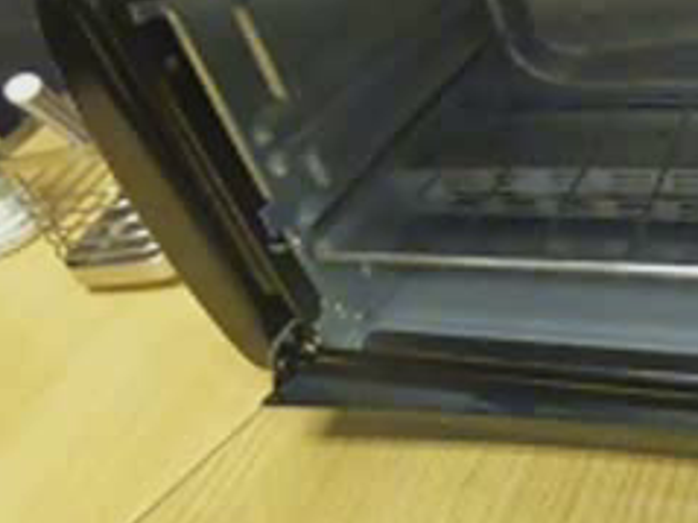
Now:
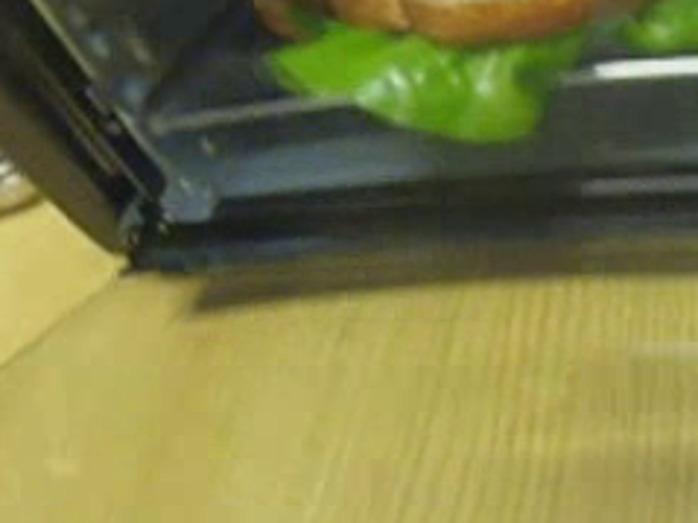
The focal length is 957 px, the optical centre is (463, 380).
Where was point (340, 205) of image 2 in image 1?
[486, 356]
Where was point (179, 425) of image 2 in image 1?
out of view
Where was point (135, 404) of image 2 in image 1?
[253, 519]
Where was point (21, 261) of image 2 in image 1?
[156, 337]
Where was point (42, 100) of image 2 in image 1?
[212, 211]
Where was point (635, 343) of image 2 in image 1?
out of view
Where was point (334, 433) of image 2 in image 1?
out of view
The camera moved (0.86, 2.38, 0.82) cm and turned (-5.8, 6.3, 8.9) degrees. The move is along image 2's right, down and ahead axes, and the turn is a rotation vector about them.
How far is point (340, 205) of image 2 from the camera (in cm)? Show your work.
Same point in image 1: (486, 356)
Lens distortion: too large to triangulate
Estimated depth ≈ 28.5 cm
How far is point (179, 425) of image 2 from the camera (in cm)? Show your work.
Same point in image 1: out of view, so can't triangulate
Estimated depth ≈ 29.1 cm
